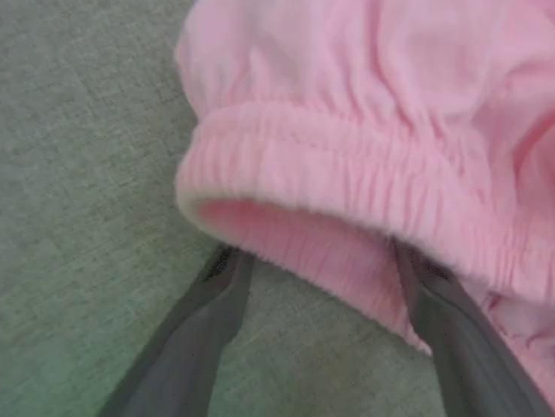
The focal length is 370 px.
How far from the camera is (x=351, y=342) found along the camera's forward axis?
11.4 cm

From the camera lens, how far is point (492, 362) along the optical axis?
0.061 metres

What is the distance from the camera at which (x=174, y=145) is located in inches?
4.39

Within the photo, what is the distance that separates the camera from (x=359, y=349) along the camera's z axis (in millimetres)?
114

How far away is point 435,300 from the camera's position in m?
0.076

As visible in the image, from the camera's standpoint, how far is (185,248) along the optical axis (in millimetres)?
107

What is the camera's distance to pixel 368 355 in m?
0.115
